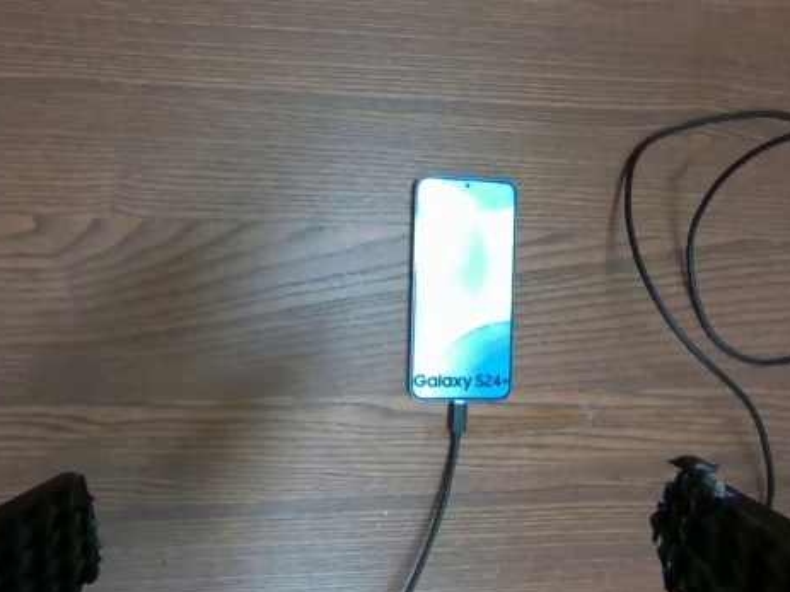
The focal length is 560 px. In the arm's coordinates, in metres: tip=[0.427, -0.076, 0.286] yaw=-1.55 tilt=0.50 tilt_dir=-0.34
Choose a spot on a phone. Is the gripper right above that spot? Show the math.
Phone: pixel (464, 207)
Going straight down, the gripper lands at: (278, 358)
Gap right in the picture ~ 0.129 m
Gap up in the picture ~ 0.108 m
Picture right, in the arm's axes = (cos(yaw), sin(yaw)) = (cos(-1.55), sin(-1.55)) = (0.021, -1.000)
Picture up, in the arm's axes = (-sin(yaw), cos(yaw)) = (1.000, 0.021)
Move = gap right * picture right + gap up * picture up = 0.129 * (0.021, -1.000) + 0.108 * (1.000, 0.021) = (0.111, -0.127) m
Goal = tip + move = (0.427, -0.076) + (0.111, -0.127) = (0.538, -0.203) m
Length of the move = sqrt(0.111**2 + (-0.127)**2) = 0.169 m
Lined up (within 0.02 m)? 0.169 >= 0.02, so no
